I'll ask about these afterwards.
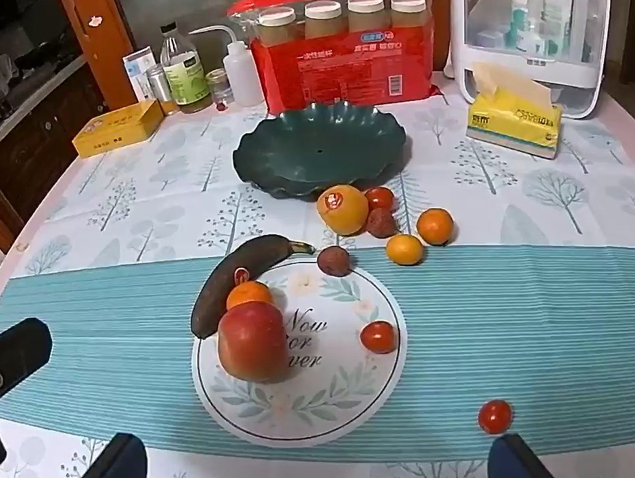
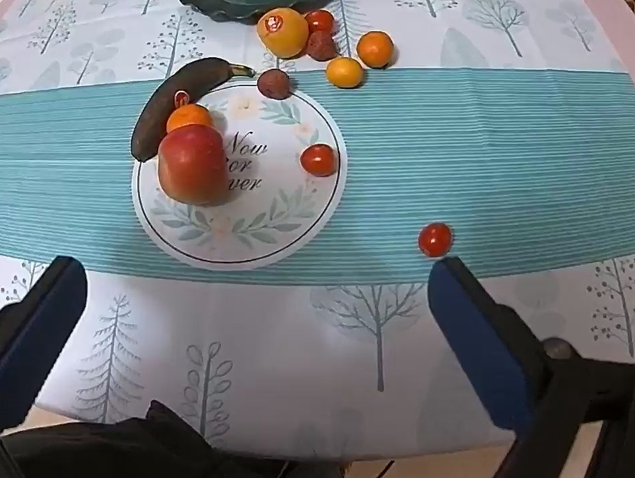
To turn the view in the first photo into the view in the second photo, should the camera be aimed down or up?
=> Down.
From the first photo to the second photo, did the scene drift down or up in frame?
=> Up.
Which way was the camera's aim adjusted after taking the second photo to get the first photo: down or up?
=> Up.
